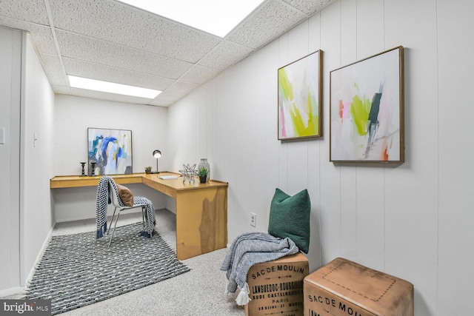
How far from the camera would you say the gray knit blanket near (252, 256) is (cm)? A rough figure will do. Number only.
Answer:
156
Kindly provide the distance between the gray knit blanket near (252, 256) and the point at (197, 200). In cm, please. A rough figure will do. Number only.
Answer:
102
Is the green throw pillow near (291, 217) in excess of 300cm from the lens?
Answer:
No
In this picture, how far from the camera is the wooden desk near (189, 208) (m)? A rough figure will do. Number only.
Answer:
2.40
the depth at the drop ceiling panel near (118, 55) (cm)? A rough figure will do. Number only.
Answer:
235
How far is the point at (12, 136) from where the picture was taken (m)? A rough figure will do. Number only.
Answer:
1.87
